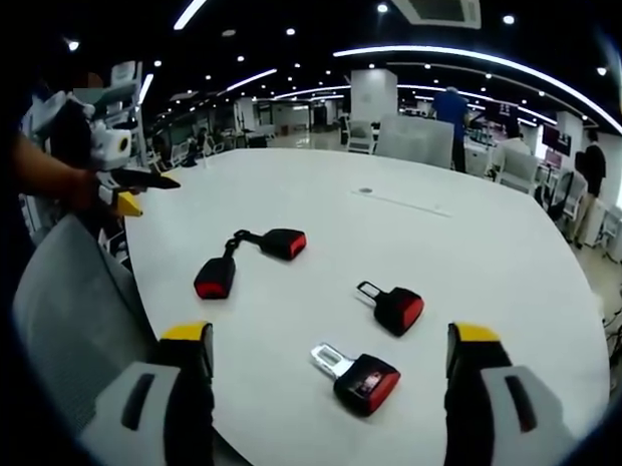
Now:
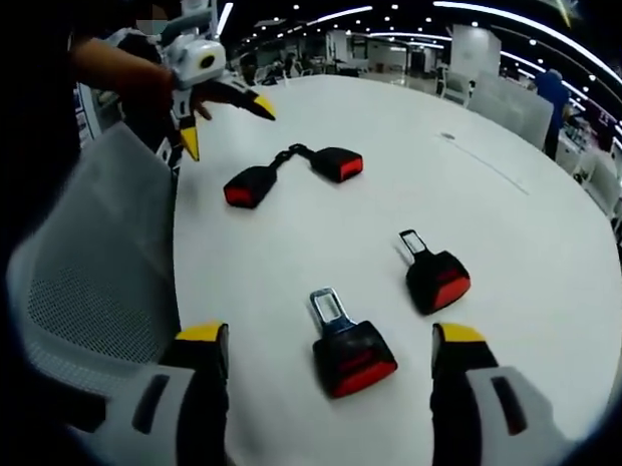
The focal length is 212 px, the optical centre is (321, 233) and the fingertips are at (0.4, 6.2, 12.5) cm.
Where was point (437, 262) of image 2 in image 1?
[393, 297]
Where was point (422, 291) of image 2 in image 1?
[390, 320]
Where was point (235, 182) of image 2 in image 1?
[202, 278]
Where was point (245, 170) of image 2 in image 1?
[205, 264]
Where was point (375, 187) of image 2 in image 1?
[322, 256]
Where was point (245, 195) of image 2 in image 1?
[217, 288]
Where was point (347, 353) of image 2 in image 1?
[362, 381]
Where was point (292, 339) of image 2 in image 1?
[307, 389]
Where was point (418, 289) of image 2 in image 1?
[386, 320]
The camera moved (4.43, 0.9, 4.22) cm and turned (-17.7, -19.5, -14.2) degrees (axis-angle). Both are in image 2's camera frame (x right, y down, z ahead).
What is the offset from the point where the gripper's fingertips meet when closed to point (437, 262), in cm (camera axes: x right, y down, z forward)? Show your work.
In image 1: (393, 297)
Lens distortion: too large to triangulate
Estimated depth ~ 16.1 cm
Right of the camera ~ 9.9 cm
Down from the camera ~ 2.5 cm
Offset = (right, down, depth) - fingertips = (9.9, 2.5, 16.1) - (0.4, 6.2, 12.5) = (9.5, -3.7, 3.6) cm
Would the fingertips close on that exact spot? no
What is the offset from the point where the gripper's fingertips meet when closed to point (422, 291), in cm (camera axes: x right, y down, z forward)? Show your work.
In image 1: (390, 320)
Lens distortion: too large to triangulate
Estimated depth ~ 15.4 cm
Right of the camera ~ 8.2 cm
Down from the camera ~ 4.7 cm
Offset = (right, down, depth) - fingertips = (8.2, 4.7, 15.4) - (0.4, 6.2, 12.5) = (7.8, -1.5, 2.9) cm
Would the fingertips close on that exact spot? no
